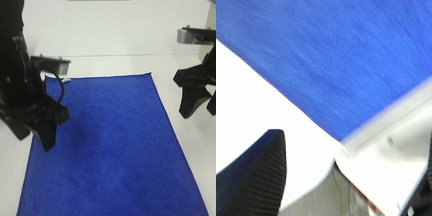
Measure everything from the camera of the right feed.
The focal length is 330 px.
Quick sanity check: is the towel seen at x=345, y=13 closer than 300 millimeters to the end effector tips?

Yes.

